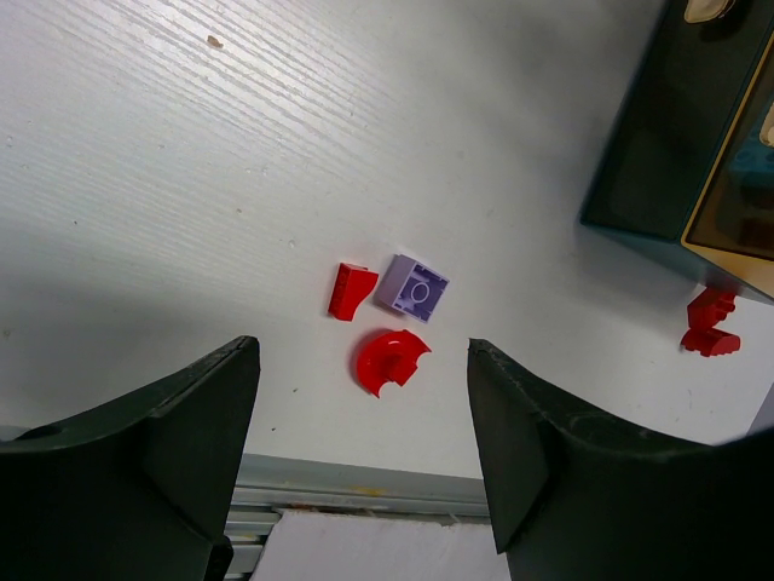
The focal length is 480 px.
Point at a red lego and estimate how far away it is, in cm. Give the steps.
Pixel: (356, 281)
Endpoints: (346, 320), (360, 267)
Apparent size = √((360 − 346)² + (320 − 267)²) = 55 px
Real size ≈ 3.3 cm
Depth = focal length × real size ÷ apparent size = 480 × 3.3 ÷ 55 = 28.8 cm
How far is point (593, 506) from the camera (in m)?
0.062
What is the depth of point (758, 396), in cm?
67.5
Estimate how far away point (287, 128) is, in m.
0.249
